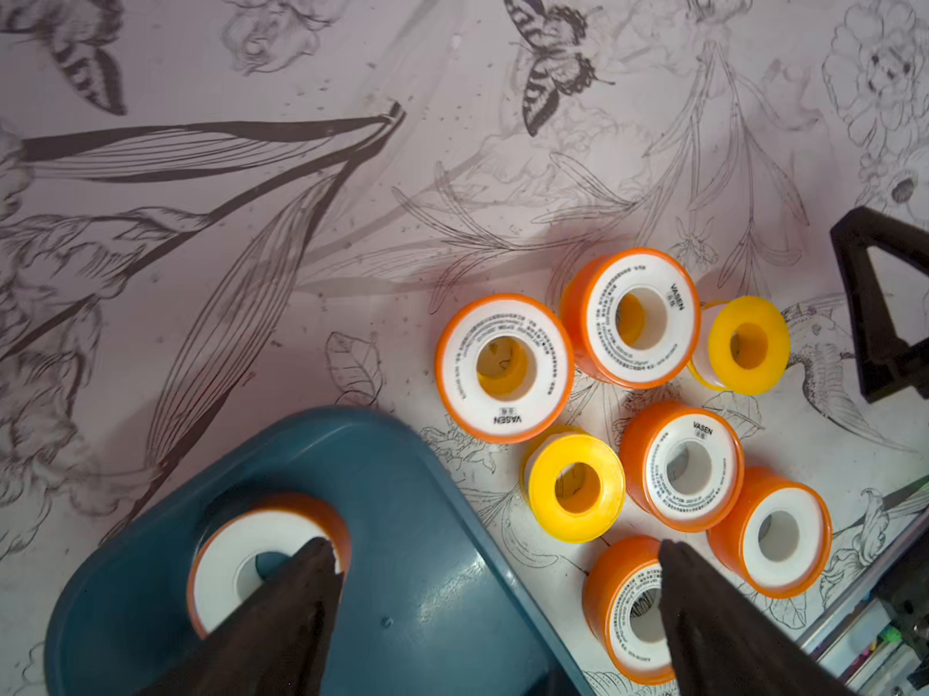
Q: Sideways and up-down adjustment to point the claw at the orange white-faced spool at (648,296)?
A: Right: 0.082 metres, then up: 0.011 metres
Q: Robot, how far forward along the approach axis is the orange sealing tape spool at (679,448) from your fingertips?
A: ~0.126 metres
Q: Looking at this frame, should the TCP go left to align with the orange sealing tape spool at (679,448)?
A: No
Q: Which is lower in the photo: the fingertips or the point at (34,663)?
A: The point at (34,663)
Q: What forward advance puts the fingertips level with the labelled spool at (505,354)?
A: ~0.132 metres
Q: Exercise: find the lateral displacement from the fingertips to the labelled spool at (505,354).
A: Right: 0.002 metres
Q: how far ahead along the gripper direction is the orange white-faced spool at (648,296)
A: ~0.142 metres
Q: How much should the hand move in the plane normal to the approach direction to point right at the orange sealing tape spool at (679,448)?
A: Right: 0.111 metres, then down: 0.077 metres
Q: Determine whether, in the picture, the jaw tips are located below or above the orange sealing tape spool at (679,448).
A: Below
